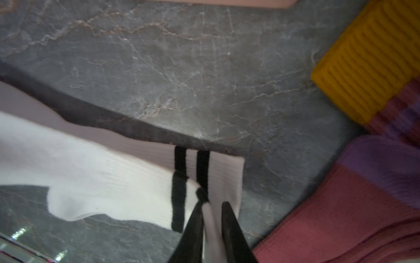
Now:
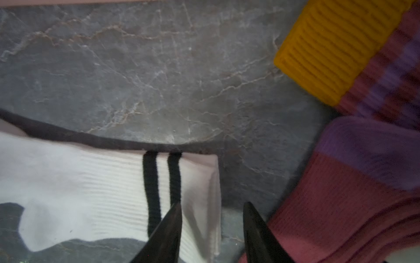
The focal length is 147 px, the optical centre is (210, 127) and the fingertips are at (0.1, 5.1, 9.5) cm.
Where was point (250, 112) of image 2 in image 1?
[279, 120]
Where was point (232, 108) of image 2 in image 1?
[262, 115]
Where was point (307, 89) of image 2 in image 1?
[340, 105]
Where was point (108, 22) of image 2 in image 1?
[150, 19]
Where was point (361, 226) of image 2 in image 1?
[371, 235]
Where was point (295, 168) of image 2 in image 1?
[315, 176]
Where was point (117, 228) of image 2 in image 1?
[139, 212]
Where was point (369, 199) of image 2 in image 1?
[382, 212]
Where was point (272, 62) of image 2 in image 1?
[308, 75]
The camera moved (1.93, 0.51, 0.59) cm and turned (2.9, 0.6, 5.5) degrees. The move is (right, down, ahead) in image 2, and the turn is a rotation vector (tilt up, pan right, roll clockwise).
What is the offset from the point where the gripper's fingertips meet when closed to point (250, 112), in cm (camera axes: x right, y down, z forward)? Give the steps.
Same point in image 1: (279, 120)
Lens distortion: small
Corrected for the turn = (279, 120) rotated by (-2.9, -0.6, -5.5) degrees = (276, 121)
Shift in x = 276 - 250 = 26 px
Pixels from centre = 276 - 210 = 66 px
Depth = (focal length × move right - pixels from centre × move ahead) / shift = (147 × 1.93 - 66 × 0.59) / 26 = (283.71 - 38.94) / 26 = 244.77 / 26 = 9.4 cm
Right of the camera = (x - centre x) × depth / focal length = (250 - 210) × 9.4 / 147 = 2.6 cm
Down from the camera = (y - centre y) × depth / focal length = (112 - 127) × 9.4 / 147 = -1.0 cm
From the fingertips = (right, down, depth) - fingertips = (2.6, -1.0, 9.4) - (0.1, 5.1, 9.5) = (2.5, -6.1, -0.1) cm
Between the fingers? no
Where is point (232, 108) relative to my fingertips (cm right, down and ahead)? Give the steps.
Same point in image 1: (262, 115)
Lens distortion: small
Corrected for the turn = (262, 115) rotated by (-2.9, -0.6, -5.5) degrees = (259, 118)
Shift in x = 259 - 232 = 27 px
Pixels from centre = 259 - 210 = 49 px
Depth = (focal length × move right - pixels from centre × move ahead) / shift = (147 × 1.93 - 49 × 0.59) / 27 = (283.71 - 28.91) / 27 = 254.8 / 27 = 9.4 cm
Right of the camera = (x - centre x) × depth / focal length = (232 - 210) × 9.4 / 147 = 1.4 cm
Down from the camera = (y - centre y) × depth / focal length = (108 - 127) × 9.4 / 147 = -1.2 cm
From the fingertips = (right, down, depth) - fingertips = (1.4, -1.2, 9.4) - (0.1, 5.1, 9.5) = (1.3, -6.3, -0.1) cm
Between the fingers? no
